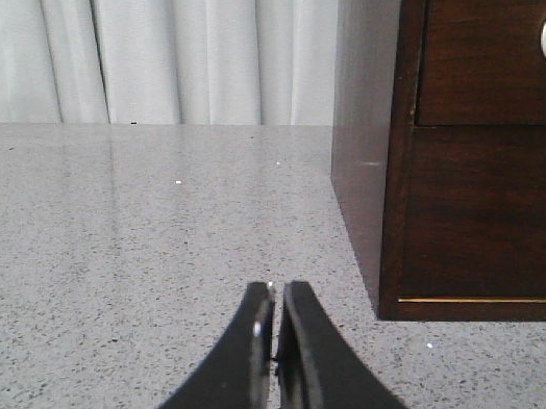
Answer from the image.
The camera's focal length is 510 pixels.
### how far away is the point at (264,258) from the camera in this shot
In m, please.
0.379m

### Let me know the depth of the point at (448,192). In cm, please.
27.6cm

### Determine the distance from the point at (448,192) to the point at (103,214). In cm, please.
30.1cm

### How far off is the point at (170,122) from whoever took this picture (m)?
0.768m

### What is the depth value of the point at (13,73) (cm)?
75.0cm

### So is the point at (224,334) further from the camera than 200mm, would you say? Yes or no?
no

